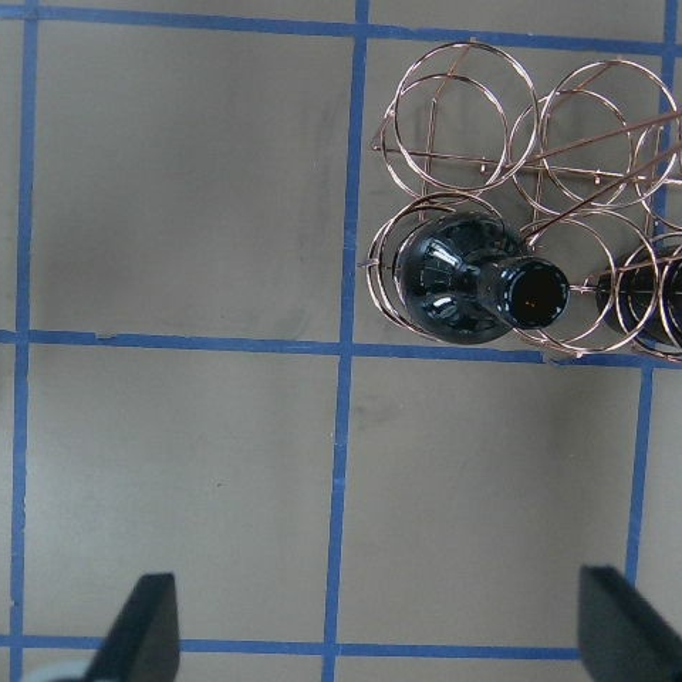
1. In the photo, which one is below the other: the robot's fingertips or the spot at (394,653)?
the spot at (394,653)
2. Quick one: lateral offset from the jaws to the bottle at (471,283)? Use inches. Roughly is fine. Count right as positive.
+2
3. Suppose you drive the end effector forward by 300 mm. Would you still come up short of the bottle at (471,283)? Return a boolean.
false
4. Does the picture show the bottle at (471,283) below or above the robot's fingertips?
above
